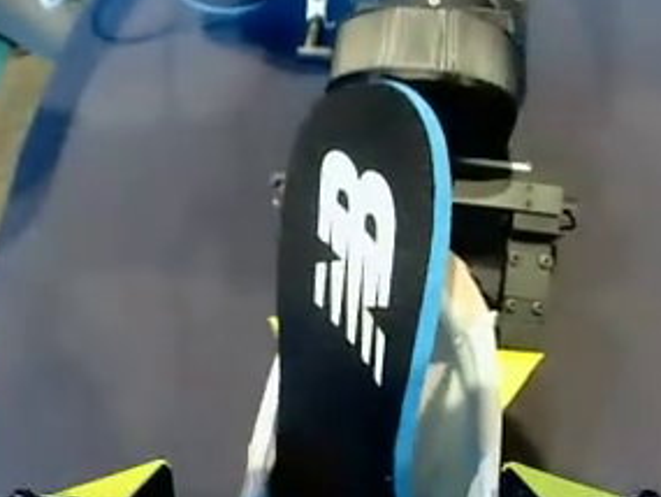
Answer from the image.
Camera-to-point at (641, 156) range? Give it in millimetres. Number only.
Answer:
246
depth of the point at (655, 98)
Give it in millimetres. Number only.
Answer:
254
Depth estimate for the point at (260, 47), please. Give it in millimetres. Number only.
Answer:
353
From the viewpoint of this shot, is the point at (212, 94) under 160 mm away?
Answer:
nope
Is the separation between the point at (608, 414) and the camera under 350 mm?
Answer:
yep
